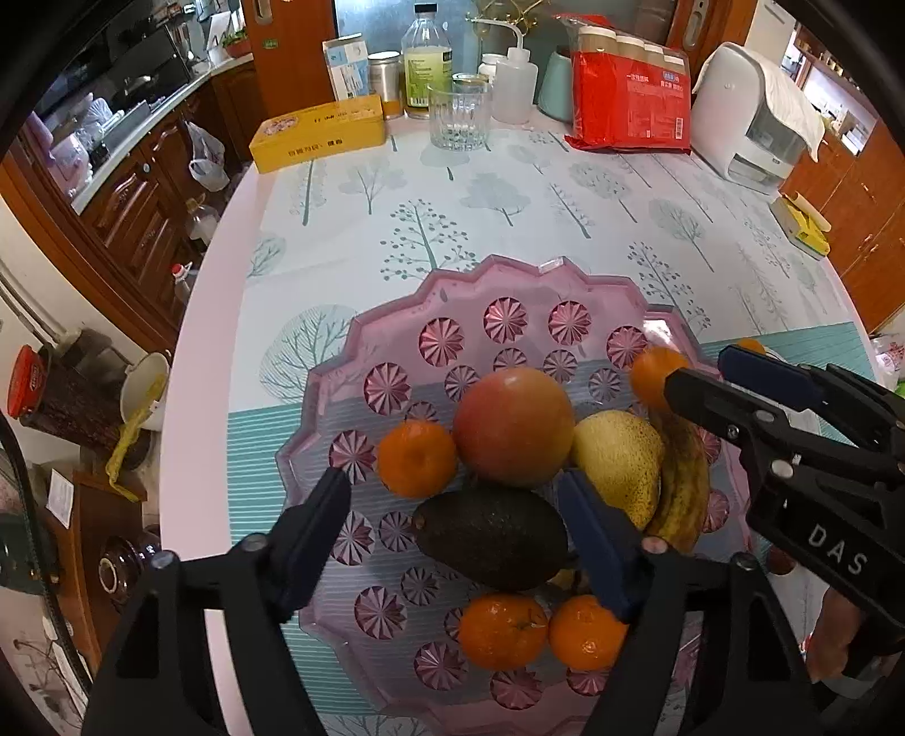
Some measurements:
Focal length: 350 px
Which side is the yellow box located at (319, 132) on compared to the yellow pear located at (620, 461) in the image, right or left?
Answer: Left.
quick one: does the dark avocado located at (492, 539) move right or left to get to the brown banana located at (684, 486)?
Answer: Right.
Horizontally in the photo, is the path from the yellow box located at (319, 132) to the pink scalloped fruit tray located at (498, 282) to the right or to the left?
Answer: Right.
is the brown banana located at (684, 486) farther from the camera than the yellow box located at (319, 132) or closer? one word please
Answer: Closer.
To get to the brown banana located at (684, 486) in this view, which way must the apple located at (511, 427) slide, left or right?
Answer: Right.
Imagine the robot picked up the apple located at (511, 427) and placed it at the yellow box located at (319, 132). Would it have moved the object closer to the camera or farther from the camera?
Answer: Farther.
